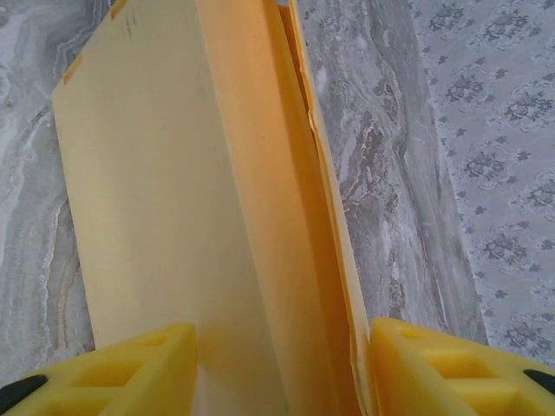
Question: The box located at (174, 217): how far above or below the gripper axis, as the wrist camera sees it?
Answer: up 2.8 cm

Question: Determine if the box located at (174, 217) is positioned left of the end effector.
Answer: yes

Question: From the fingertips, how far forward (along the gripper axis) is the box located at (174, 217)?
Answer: 1.7 cm

